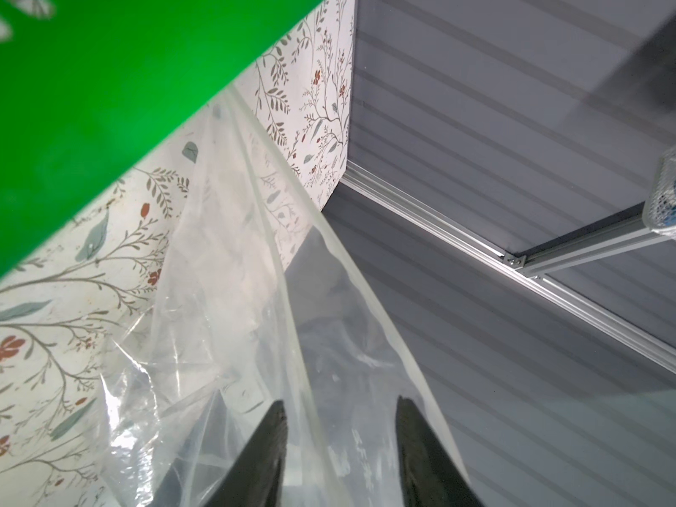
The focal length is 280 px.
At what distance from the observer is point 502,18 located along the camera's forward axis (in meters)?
0.290

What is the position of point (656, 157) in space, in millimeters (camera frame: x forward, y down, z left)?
(317, -102, -360)

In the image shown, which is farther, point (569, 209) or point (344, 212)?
point (344, 212)

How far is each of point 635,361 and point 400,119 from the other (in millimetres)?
694

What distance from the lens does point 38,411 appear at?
190 millimetres

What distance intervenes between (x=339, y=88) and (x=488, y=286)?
0.507 meters

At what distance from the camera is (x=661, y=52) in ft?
0.812

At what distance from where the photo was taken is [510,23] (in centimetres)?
29.0

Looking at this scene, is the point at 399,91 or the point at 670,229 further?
the point at 399,91

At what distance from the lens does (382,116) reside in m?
0.500

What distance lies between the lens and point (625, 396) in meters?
0.583

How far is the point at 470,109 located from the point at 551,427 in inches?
23.57

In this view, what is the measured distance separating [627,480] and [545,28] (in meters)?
0.766

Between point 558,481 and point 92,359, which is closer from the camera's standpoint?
point 92,359

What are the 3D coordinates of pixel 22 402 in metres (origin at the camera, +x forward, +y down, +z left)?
(0.176, 0.086, 0.194)

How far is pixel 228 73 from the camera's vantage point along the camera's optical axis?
66 mm

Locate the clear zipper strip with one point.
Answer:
[300,395]

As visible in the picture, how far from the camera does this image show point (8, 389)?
0.164m
